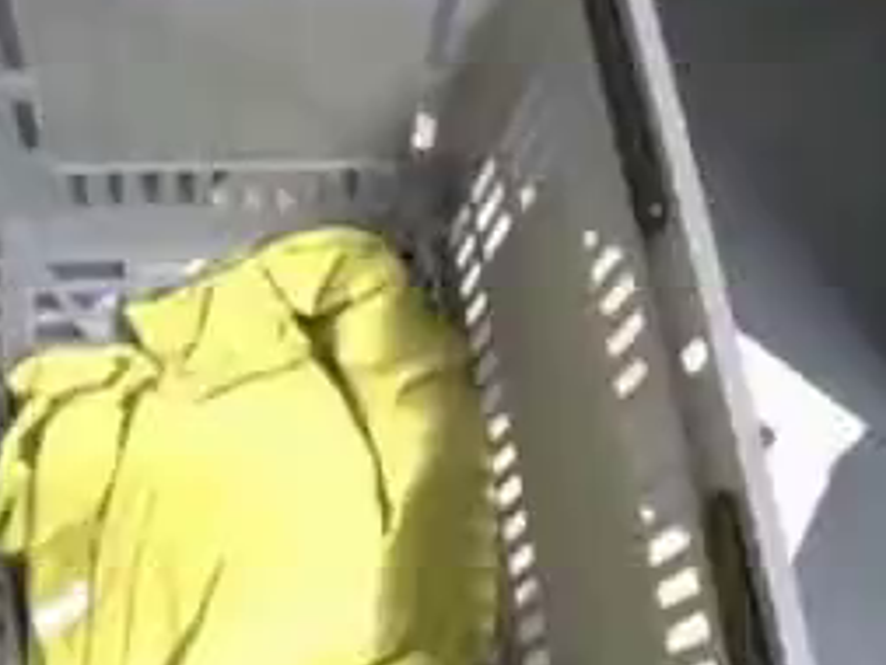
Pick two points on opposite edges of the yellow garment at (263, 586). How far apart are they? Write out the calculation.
Physical size ~ 20.8 cm
Edge pixels: (35, 621), (492, 553)
Apparent size = sqrt((492 - 35)**2 + (621 - 553)**2) = 462 px
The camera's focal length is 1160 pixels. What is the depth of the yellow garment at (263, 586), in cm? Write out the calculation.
Depth = focal length * physical size / apparent size = 1160 * 20.8 / 462 = 52.2 cm
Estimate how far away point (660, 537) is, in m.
0.433
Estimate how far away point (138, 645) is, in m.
0.494
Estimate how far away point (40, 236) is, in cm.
58.7
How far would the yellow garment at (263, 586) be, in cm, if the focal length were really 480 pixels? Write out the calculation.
Depth = focal length * physical size / apparent size = 480 * 20.8 / 462 = 21.6 cm
